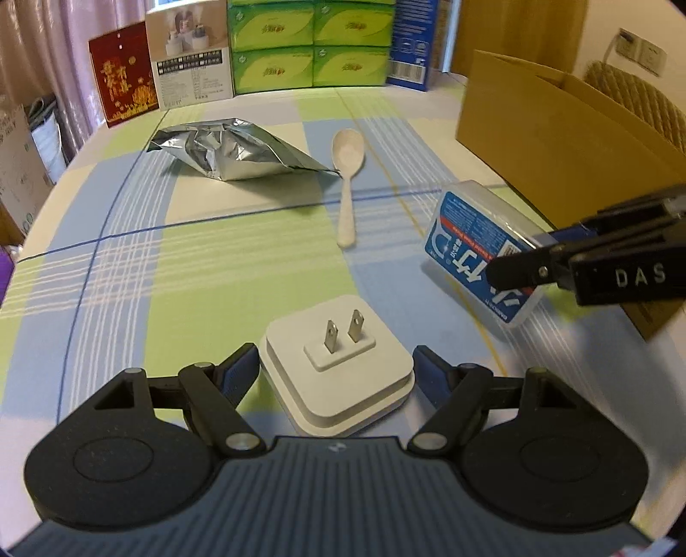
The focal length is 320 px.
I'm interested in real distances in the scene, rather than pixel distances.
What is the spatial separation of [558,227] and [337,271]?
0.23 meters

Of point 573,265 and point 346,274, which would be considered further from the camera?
point 346,274

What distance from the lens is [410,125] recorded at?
40.0cm

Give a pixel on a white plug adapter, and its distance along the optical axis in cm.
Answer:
(339,373), 12.8 cm

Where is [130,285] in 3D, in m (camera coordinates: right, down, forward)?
(-0.159, 0.010, 0.211)

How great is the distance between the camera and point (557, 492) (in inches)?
1.45

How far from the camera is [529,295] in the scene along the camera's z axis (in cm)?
14.9

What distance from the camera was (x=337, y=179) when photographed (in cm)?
30.3

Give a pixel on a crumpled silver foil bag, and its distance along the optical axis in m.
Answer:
[232,150], 0.262 m

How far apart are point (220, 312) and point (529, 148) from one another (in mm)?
324

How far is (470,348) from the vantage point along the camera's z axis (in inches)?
7.41

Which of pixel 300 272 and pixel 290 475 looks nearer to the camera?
pixel 290 475

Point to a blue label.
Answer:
(472, 253)

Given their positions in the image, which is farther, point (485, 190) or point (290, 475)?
point (485, 190)

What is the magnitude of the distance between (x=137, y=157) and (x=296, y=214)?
25.3 cm

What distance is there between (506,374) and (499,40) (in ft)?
2.71

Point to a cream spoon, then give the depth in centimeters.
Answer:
(347, 189), 28.5 centimeters

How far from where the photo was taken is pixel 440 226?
189mm

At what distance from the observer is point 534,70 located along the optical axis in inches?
12.32

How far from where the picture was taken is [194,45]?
366 mm

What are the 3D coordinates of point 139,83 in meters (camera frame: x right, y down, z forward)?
(-0.324, -0.312, 0.385)
